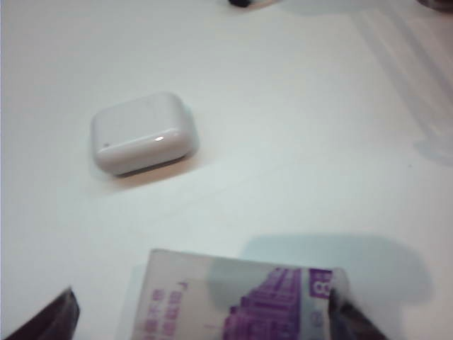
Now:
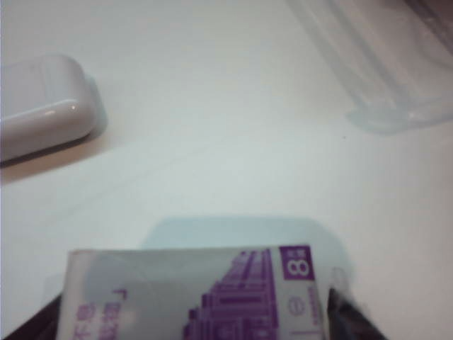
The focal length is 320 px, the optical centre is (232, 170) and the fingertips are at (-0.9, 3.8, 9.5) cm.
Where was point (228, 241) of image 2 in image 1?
[297, 256]
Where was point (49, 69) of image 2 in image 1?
[159, 104]
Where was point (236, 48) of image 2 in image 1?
[313, 78]
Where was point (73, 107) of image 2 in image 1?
[175, 134]
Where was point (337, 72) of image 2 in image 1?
[408, 102]
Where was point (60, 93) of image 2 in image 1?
[166, 123]
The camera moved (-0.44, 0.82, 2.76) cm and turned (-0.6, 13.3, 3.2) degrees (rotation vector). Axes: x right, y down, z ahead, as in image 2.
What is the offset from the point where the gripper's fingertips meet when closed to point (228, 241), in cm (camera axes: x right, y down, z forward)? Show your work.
Same point in image 1: (297, 256)
Lens distortion: small
Corrected for the turn = (297, 256) rotated by (0.6, -13.3, -3.2) degrees = (226, 249)
Parallax in y = 249 − 241 = 8 px, too small to triangulate
Depth by eye ≈ 13.2 cm
Right of the camera = (x − centre x) × depth ÷ focal length = (228 − 232) × 13.2 ÷ 320 = -0.2 cm
Down from the camera = (y − centre y) × depth ÷ focal length = (241 − 170) × 13.2 ÷ 320 = 2.9 cm
Offset = (right, down, depth) − fingertips = (-0.2, 2.9, 13.2) − (-0.9, 3.8, 9.5) = (0.7, -0.9, 3.7) cm
Would closing now pinch that exact spot? no
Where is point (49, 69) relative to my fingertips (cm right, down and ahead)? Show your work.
Same point in image 1: (159, 104)
Lens distortion: small
Corrected for the turn = (159, 104) rotated by (0.6, -13.3, -3.2) degrees = (70, 101)
Parallax in y = 101 − 69 = 32 px
Pixels from centre = 101 − 170 = -69 px
Depth = (focal length × move down − pixels from centre × move ahead) ÷ parallax = (320 × 0.82 − (-69) × 2.76) ÷ 32 = (262.4 − (-190.44)) ÷ 32 = 452.84 ÷ 32 = 14.2 cm
Right of the camera = (x − centre x) × depth ÷ focal length = (49 − 232) × 14.2 ÷ 320 = -8.1 cm
Down from the camera = (y − centre y) × depth ÷ focal length = (69 − 170) × 14.2 ÷ 320 = -4.5 cm
Offset = (right, down, depth) − fingertips = (-8.1, -4.5, 14.2) − (-0.9, 3.8, 9.5) = (-7.2, -8.3, 4.7) cm
Would closing now pinch that exact spot? no
